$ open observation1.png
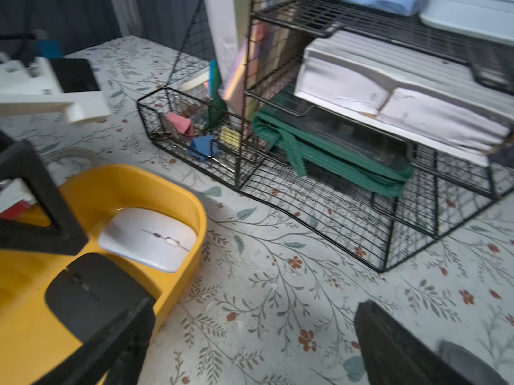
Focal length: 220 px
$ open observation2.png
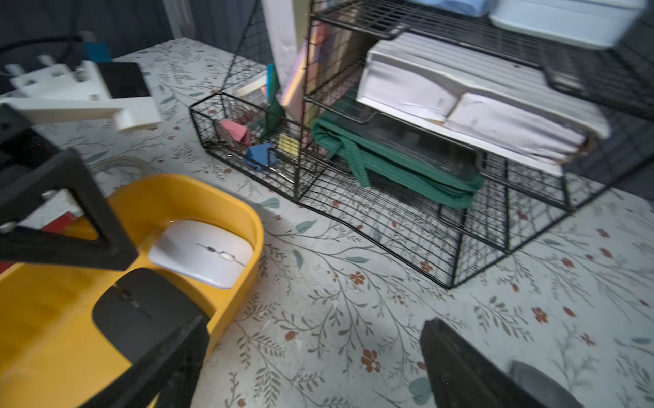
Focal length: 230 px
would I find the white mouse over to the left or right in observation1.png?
left

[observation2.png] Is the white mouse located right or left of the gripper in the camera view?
left

